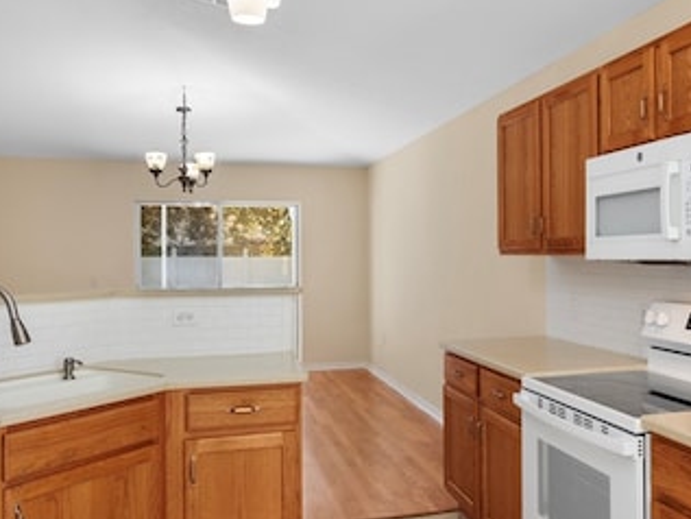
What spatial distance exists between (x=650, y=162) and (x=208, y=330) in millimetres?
2034

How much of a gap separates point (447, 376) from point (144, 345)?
1.43 m

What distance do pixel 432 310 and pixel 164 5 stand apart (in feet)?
9.99

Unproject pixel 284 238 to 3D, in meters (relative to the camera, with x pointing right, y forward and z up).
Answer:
(-0.68, 8.42, 0.25)

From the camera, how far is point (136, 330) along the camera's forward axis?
3.21 metres

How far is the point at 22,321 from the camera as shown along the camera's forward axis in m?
2.87

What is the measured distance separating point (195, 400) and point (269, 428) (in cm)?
30

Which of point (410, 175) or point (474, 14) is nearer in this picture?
point (474, 14)

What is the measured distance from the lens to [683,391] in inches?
88.1

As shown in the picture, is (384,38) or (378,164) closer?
(384,38)

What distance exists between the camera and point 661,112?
2.25 meters

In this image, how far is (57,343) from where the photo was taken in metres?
3.01

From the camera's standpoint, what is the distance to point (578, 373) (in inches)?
101

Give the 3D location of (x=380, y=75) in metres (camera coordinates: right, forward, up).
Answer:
(0.25, 4.71, 1.24)

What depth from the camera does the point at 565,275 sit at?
11.6ft

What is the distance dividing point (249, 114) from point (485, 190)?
257cm

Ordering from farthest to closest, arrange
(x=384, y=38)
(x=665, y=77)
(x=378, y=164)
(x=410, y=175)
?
(x=378, y=164)
(x=410, y=175)
(x=384, y=38)
(x=665, y=77)

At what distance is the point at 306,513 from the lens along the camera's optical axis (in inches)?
149

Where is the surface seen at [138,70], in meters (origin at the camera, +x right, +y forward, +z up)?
(-1.52, 5.51, 1.42)

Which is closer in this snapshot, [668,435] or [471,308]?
[668,435]

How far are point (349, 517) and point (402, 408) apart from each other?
8.14ft

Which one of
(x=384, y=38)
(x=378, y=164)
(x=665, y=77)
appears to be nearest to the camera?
(x=665, y=77)

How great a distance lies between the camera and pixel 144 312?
3.22 m
